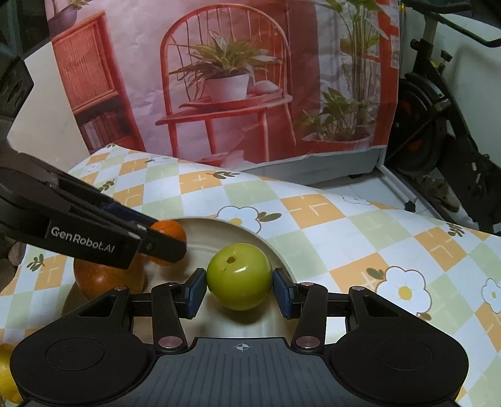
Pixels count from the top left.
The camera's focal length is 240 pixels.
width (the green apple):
40mm
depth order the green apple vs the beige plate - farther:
the beige plate
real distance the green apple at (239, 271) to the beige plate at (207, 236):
87mm
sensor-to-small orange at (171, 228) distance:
187mm
